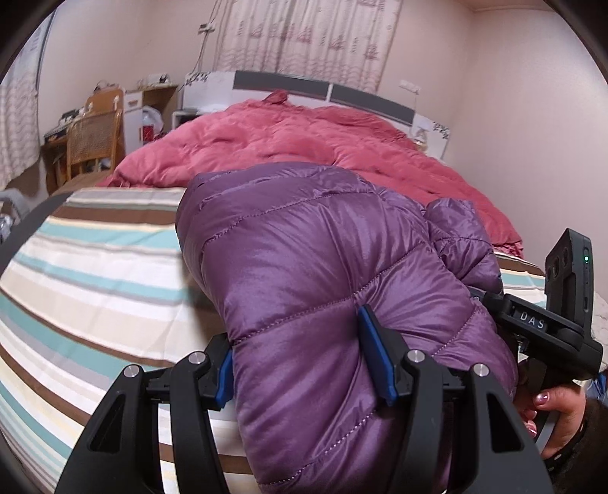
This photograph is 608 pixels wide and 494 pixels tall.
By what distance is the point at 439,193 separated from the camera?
0.818m

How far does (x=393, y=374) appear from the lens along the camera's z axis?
74 mm

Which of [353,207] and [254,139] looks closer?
[353,207]

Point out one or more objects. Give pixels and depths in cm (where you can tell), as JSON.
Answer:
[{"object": "rumpled pink comforter", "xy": [304, 141], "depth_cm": 73.1}, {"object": "wooden chair", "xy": [95, 141]}, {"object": "shiny purple quilted puffer jacket", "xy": [304, 266], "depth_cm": 11.8}, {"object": "striped bed sheet", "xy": [95, 274]}]

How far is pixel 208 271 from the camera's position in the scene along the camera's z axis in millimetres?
131

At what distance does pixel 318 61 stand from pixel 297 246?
2.388 m

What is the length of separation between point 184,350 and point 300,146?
0.688 metres

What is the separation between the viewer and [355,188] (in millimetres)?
177

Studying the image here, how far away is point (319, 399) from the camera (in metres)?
0.083

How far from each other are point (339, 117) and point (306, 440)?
2000mm

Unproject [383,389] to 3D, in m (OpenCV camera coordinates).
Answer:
(0.031, 0.052, 0.074)

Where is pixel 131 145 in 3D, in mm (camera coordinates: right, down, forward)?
(-1405, -890, 1368)

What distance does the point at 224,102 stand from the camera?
1820 mm

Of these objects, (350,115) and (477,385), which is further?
(350,115)

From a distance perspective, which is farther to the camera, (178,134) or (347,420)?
(178,134)

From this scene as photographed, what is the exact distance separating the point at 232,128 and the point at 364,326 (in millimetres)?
861

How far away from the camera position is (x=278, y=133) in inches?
30.50

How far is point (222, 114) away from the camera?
91.0 centimetres
